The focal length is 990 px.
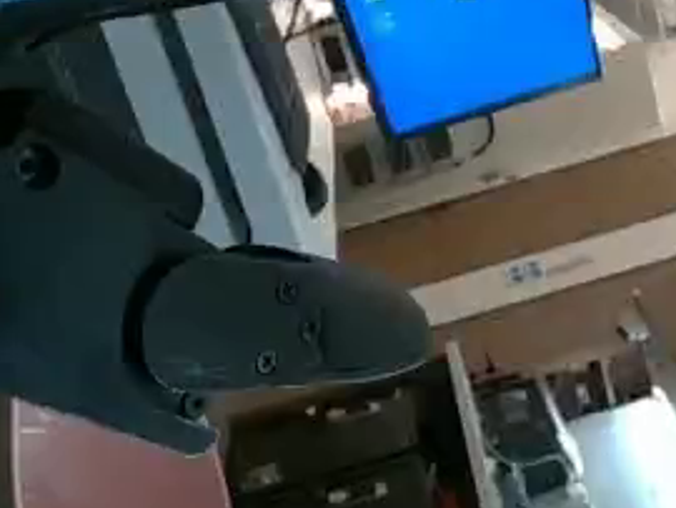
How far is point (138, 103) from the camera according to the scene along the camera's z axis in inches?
45.86

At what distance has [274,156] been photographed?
125.4cm

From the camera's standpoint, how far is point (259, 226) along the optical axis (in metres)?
1.285

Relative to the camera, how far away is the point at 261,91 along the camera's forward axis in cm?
124.8

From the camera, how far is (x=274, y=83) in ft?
4.283

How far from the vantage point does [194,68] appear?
1.170 meters

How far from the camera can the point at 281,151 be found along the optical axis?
130.2cm
